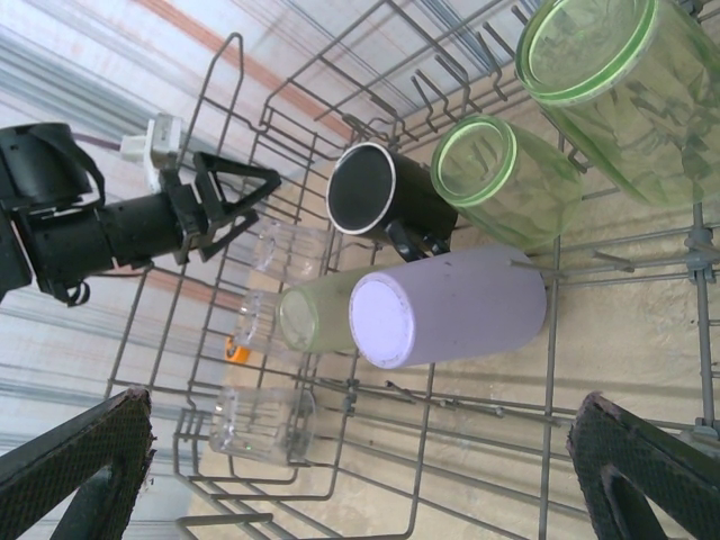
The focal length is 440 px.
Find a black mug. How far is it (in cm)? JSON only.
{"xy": [380, 197], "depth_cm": 35.8}
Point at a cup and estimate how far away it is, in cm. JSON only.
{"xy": [461, 304], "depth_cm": 27.8}
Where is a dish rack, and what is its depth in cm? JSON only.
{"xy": [448, 501], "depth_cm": 36.9}
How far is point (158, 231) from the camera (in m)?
0.384
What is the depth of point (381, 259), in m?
0.545
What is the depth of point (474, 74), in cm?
54.6
